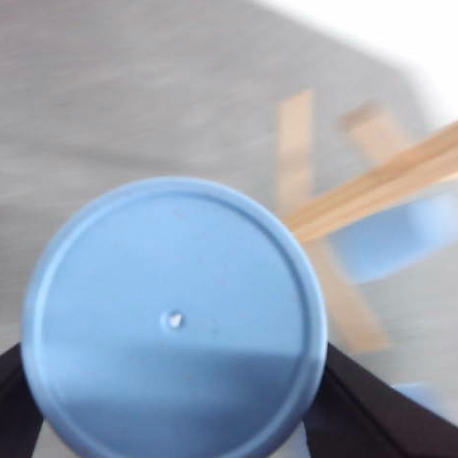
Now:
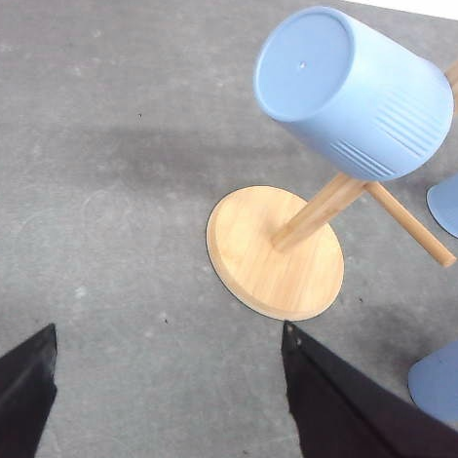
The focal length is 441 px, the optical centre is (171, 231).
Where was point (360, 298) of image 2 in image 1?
hidden
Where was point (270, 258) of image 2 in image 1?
hidden
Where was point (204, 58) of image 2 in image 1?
[126, 53]
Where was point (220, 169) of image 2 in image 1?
hidden
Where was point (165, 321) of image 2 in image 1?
hidden
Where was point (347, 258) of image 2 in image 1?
hidden
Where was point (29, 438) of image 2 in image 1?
on the gripper
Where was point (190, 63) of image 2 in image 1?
[110, 56]
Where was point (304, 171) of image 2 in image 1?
hidden
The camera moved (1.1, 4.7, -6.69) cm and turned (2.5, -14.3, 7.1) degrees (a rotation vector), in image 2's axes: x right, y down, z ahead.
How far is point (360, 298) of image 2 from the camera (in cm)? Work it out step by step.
Match in image 1: hidden, so can't triangulate
Estimated depth ≈ 47.6 cm
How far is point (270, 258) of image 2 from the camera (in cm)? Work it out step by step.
Match in image 1: hidden, so can't triangulate
Estimated depth ≈ 45.1 cm
